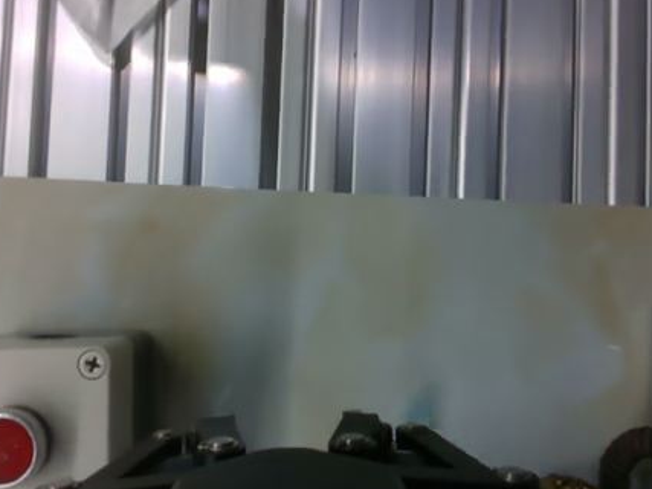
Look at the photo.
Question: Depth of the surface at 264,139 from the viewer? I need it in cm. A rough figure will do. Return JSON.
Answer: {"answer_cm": 36}

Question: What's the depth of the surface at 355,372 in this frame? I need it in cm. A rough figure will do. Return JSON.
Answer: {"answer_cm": 35}

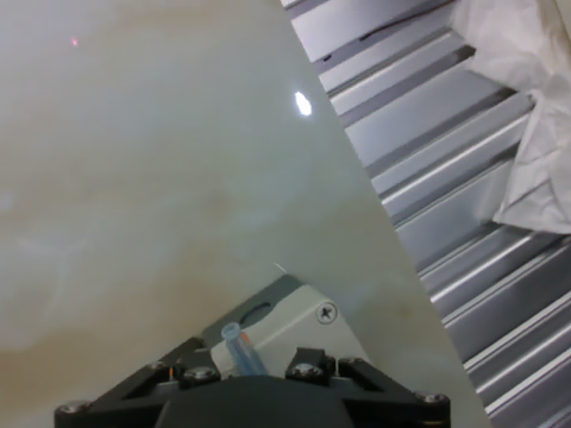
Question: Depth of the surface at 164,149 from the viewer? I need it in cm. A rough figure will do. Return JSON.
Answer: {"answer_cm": 33}

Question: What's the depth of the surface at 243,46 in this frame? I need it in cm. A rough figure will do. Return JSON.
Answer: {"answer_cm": 34}

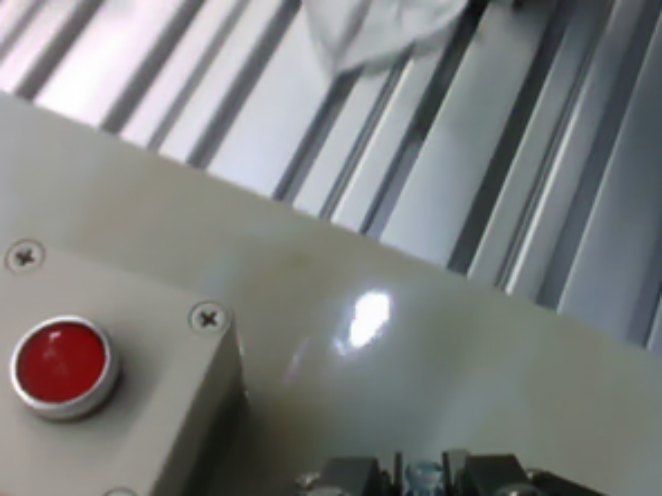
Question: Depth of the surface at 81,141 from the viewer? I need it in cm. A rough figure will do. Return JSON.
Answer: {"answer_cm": 43}

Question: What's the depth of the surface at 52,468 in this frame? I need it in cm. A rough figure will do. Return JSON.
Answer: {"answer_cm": 30}

